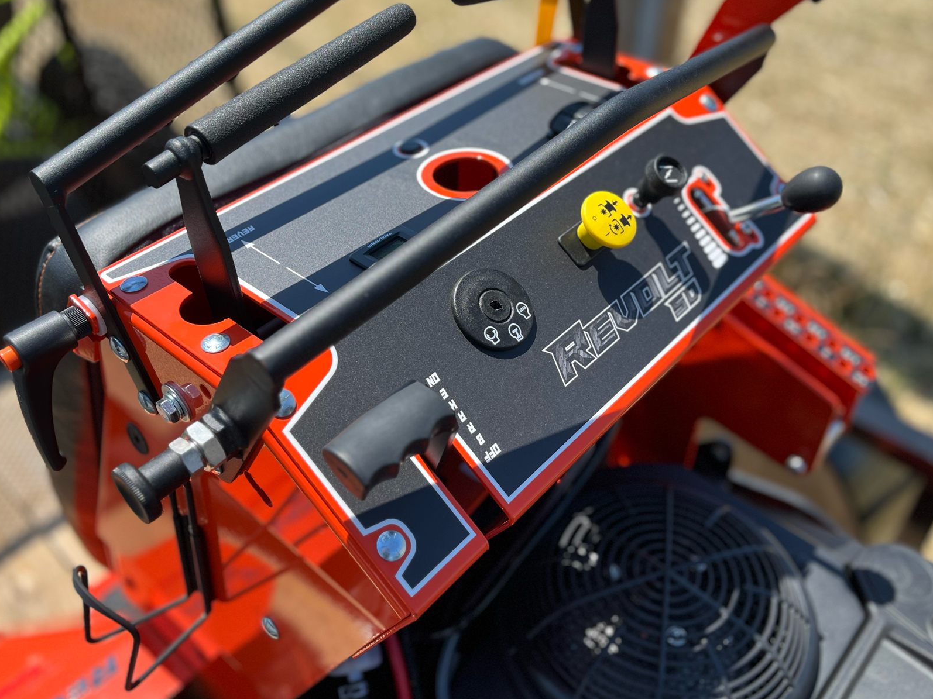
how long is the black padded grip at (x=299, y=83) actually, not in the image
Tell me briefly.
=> I'd put the black padded grip at (x=299, y=83) at 15cm.
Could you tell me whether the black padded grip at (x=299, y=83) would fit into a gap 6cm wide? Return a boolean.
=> true
